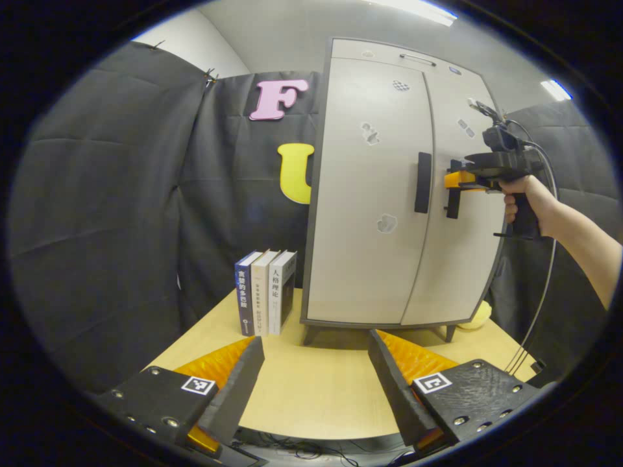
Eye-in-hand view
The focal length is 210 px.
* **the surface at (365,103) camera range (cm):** 38.5
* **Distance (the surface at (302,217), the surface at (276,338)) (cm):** 60.2
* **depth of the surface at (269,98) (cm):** 89.3
